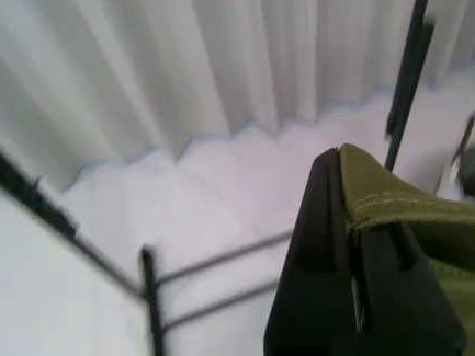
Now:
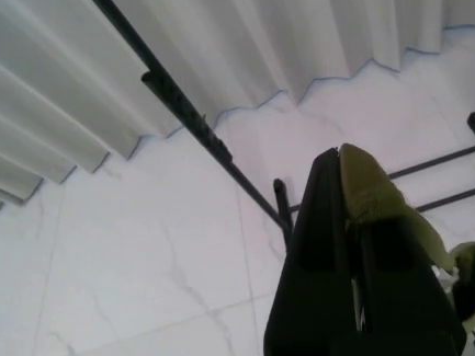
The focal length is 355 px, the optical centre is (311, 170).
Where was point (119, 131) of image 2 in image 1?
out of view
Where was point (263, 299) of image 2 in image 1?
out of view
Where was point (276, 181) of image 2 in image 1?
[145, 246]
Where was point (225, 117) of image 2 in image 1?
[88, 172]
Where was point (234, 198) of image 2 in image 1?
[87, 270]
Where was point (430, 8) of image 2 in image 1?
[307, 81]
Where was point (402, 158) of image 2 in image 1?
[279, 222]
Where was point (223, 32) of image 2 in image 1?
[88, 82]
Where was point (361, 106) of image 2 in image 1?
[241, 169]
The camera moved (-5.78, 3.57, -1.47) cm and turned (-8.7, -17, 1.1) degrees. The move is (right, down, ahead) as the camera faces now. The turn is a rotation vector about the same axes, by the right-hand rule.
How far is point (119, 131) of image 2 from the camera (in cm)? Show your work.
In image 1: out of view, so can't triangulate
Depth ≈ 146.1 cm
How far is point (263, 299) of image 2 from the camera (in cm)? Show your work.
In image 1: out of view, so can't triangulate
Depth ≈ 109.7 cm
